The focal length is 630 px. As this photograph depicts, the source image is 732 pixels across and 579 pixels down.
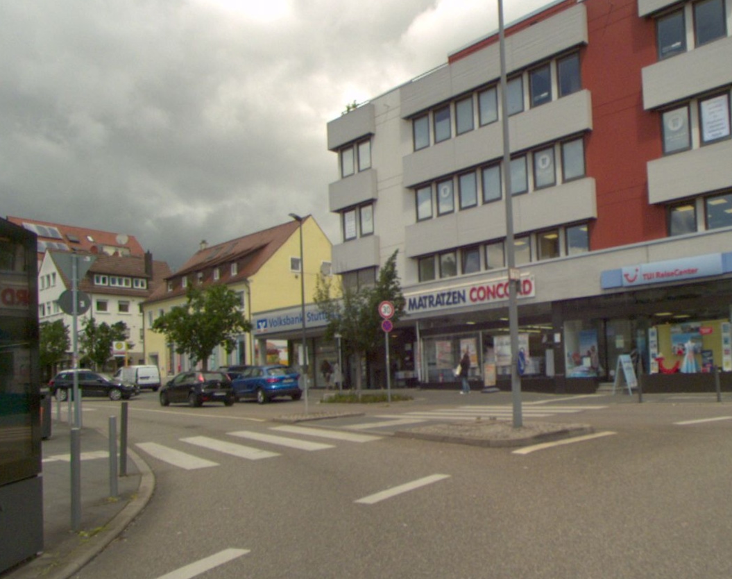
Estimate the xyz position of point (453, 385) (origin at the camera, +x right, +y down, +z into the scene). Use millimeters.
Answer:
(3850, 4091, 26304)

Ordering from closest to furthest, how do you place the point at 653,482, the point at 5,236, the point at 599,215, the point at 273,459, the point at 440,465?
the point at 653,482, the point at 440,465, the point at 273,459, the point at 599,215, the point at 5,236

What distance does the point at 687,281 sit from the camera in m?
18.7

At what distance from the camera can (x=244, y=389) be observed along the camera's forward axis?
2818cm

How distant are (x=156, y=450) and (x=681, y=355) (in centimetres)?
1571

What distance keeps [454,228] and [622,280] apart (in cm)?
1107

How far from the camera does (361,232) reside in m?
36.2

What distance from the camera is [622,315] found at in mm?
20645

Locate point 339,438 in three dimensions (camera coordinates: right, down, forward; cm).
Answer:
(-45, 303, 1280)

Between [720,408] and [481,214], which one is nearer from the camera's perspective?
[720,408]

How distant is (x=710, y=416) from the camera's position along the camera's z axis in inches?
485

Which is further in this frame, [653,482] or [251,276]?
[251,276]

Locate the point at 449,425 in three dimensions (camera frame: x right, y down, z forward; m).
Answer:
(1.88, 2.97, 13.38)

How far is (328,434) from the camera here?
13665 mm

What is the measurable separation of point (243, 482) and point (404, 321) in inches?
788

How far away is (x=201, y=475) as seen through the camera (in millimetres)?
9766

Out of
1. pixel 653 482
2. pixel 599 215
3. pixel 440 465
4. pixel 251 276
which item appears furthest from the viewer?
pixel 251 276

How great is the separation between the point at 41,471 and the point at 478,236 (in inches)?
857

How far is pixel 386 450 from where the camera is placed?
35.0ft

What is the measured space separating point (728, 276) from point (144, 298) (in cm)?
5840

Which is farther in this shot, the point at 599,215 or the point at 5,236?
the point at 5,236

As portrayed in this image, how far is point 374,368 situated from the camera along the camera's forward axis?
118 feet

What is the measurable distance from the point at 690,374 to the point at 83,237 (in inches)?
2820
